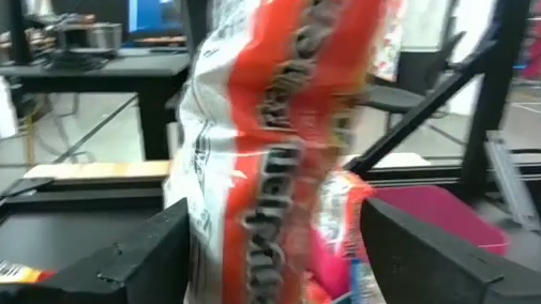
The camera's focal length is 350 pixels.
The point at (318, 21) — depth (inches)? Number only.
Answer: 3.0
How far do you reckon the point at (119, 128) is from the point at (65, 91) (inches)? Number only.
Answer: 110.6
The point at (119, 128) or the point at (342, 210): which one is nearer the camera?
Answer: point at (342, 210)
